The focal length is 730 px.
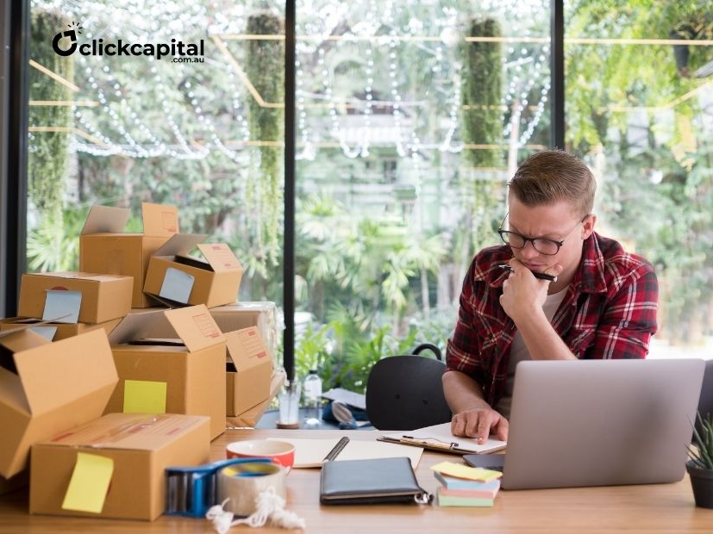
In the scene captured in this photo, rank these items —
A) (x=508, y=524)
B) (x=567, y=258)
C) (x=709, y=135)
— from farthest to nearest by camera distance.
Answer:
(x=709, y=135) > (x=567, y=258) > (x=508, y=524)

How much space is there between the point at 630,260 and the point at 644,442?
2.57 feet

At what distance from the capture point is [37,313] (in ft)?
6.32

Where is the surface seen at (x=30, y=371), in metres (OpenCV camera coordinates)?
(-0.52, 0.17, 1.19)

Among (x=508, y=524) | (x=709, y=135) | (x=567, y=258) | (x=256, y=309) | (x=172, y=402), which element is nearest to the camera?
(x=508, y=524)

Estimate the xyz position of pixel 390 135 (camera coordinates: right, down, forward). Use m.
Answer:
(0.17, -0.66, 3.67)

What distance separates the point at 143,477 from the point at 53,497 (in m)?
0.16

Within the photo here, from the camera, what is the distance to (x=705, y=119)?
357 centimetres

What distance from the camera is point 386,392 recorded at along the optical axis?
2613 millimetres

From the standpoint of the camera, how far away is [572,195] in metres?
1.84

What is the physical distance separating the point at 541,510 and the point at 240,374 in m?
0.97

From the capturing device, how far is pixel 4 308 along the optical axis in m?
3.64

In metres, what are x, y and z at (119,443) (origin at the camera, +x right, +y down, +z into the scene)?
(-0.39, 0.29, 1.21)

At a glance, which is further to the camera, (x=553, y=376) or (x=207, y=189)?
(x=207, y=189)

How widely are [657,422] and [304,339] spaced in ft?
8.08

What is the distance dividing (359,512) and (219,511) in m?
0.23

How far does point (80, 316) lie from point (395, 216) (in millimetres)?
2045

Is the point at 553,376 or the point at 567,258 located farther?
the point at 567,258

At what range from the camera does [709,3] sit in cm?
357

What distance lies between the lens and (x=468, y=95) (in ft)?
11.9

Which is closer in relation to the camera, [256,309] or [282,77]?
[256,309]

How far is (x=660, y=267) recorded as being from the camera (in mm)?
3583

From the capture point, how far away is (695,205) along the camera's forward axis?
141 inches
